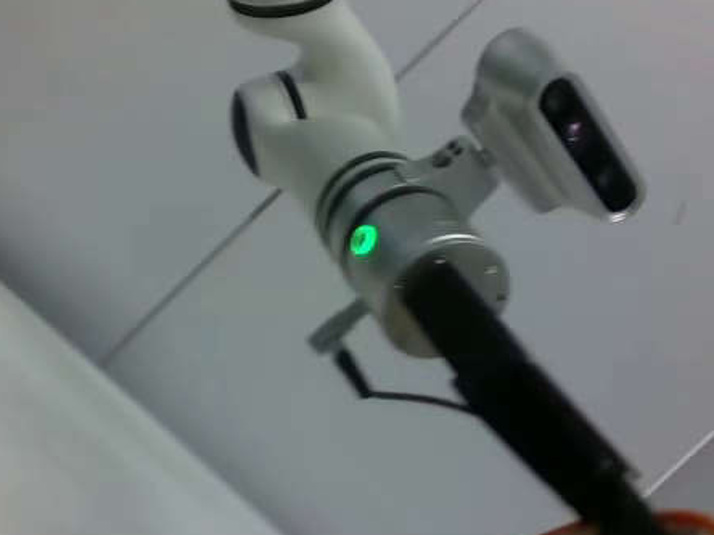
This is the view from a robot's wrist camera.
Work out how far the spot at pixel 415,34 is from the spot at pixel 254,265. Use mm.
220 mm
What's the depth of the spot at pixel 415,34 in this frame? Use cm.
76.4 cm
